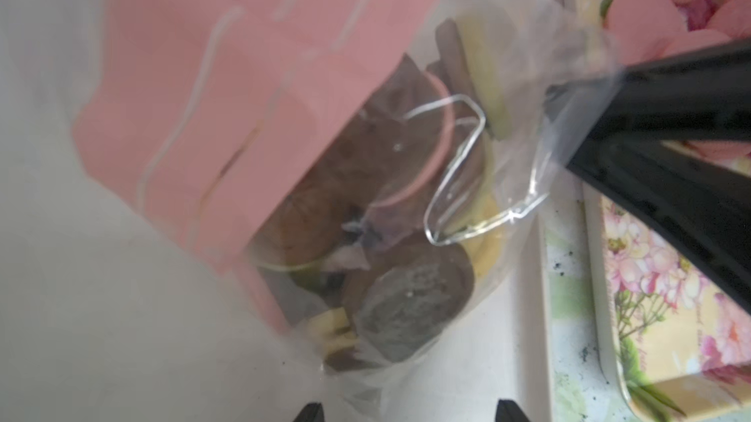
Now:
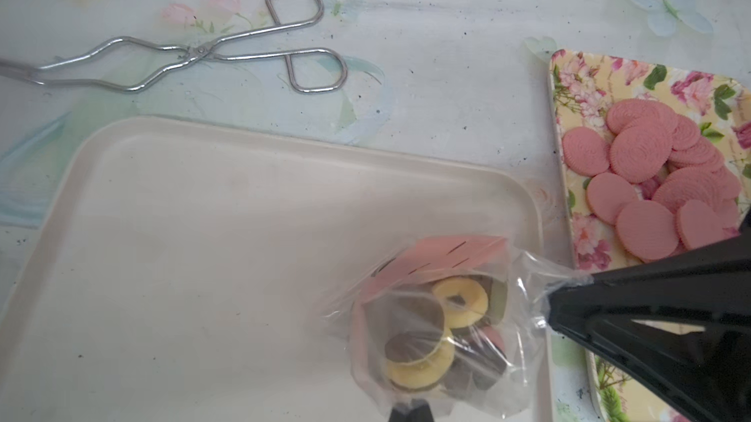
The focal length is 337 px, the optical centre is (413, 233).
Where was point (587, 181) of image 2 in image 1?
[608, 1]
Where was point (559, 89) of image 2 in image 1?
out of view
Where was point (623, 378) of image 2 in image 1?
[645, 321]
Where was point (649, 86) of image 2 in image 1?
out of view
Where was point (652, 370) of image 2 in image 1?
moved
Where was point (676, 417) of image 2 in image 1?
[707, 361]
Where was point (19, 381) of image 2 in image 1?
out of view
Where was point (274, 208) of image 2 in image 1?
out of view
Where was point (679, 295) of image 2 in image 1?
moved
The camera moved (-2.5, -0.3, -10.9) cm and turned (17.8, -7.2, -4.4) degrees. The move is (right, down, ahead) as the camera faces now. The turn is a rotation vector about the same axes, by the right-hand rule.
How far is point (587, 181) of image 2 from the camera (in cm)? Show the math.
Same point in image 1: (608, 1)
Lens distortion: small, but non-square pixels can throw off triangulation
Estimated depth ≈ 27.8 cm
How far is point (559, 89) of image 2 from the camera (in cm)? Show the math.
Same point in image 1: out of view, so can't triangulate
Estimated depth ≈ 30.9 cm
